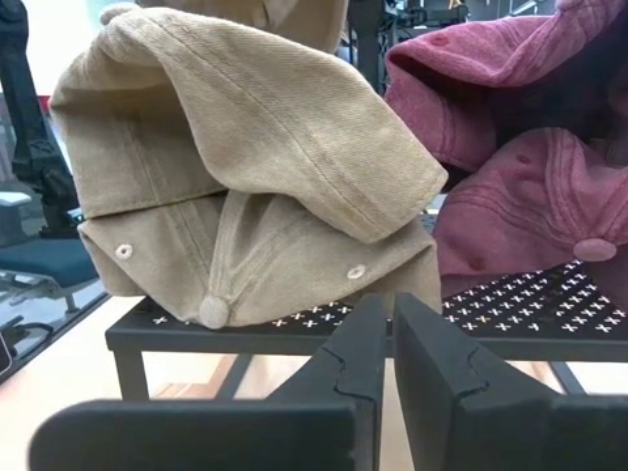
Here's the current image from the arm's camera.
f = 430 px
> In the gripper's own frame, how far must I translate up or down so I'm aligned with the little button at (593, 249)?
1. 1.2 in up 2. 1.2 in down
2
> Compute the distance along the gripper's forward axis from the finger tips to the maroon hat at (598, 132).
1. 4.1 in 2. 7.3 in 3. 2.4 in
2
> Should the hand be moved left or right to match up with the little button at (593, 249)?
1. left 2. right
2
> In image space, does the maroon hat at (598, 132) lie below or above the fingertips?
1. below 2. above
2
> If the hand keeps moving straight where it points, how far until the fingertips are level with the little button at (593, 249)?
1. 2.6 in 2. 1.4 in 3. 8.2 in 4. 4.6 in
4
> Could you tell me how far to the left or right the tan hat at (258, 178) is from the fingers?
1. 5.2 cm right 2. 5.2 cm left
2
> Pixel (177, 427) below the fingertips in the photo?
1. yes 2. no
1
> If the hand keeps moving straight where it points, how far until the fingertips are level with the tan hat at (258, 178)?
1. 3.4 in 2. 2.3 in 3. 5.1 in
1
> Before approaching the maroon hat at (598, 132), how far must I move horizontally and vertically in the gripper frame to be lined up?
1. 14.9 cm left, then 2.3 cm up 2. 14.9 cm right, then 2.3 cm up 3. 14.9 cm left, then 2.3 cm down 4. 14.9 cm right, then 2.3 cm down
2
